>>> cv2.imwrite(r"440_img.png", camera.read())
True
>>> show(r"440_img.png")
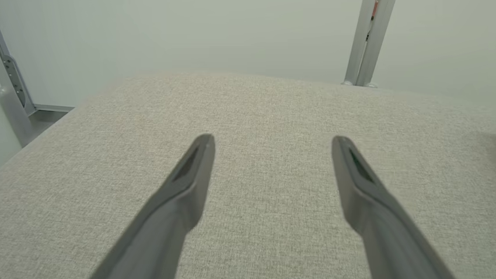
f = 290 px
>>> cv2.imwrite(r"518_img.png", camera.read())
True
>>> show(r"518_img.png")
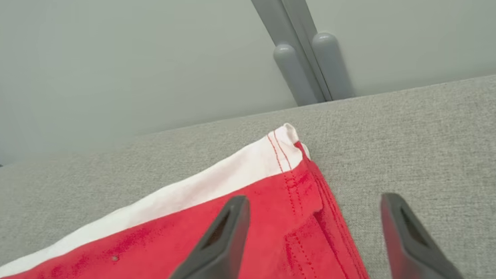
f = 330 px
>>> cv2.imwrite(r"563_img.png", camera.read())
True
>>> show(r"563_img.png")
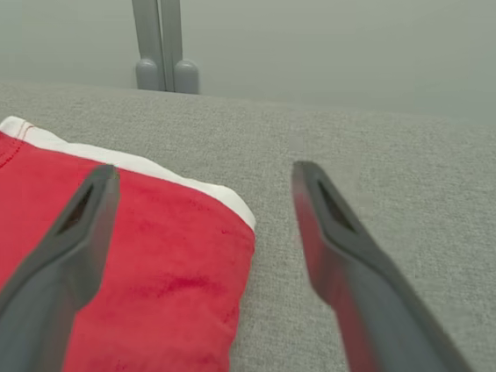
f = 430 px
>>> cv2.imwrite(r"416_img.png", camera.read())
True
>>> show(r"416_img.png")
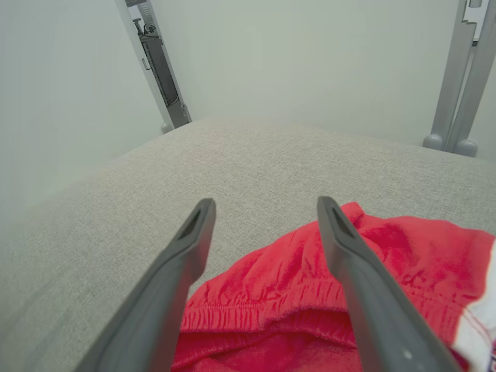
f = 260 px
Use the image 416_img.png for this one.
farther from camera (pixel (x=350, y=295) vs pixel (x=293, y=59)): pixel (x=293, y=59)
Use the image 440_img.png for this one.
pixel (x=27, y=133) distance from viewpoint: 0.720 meters
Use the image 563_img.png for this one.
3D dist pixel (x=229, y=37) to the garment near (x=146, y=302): 0.543 meters
